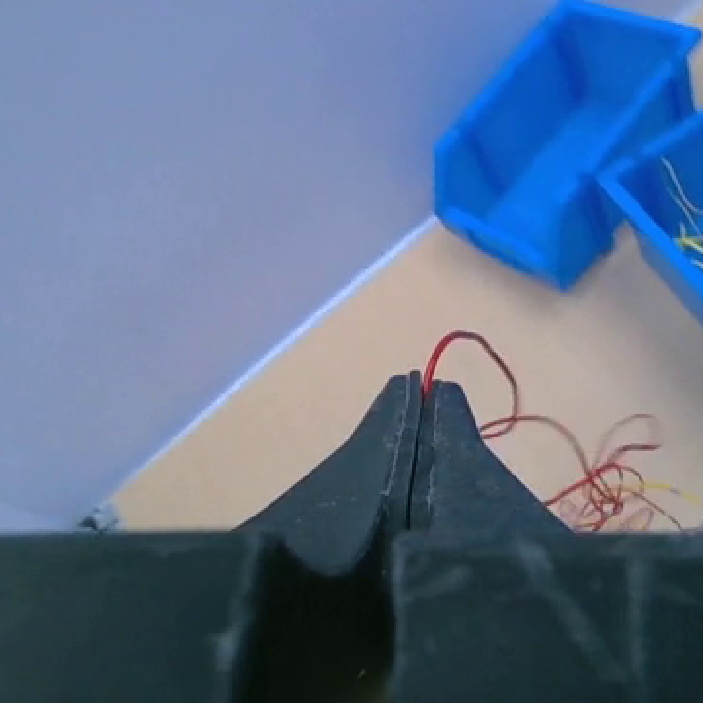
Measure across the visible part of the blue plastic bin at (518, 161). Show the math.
True size ≈ 24.9 cm
Edges: (488, 253), (632, 14)
Size in the image = √((632 − 488)² + (253 − 14)²) = 279 px
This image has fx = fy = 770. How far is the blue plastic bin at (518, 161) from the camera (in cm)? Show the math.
Depth = focal length × true size ÷ size in the image = 770 × 24.9 ÷ 279 = 68.7 cm
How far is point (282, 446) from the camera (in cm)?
72.2
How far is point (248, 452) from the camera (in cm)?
73.3
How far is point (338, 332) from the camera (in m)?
0.77
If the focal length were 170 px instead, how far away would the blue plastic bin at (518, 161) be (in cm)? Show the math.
Depth = focal length × true size ÷ size in the image = 170 × 24.9 ÷ 279 = 15.2 cm
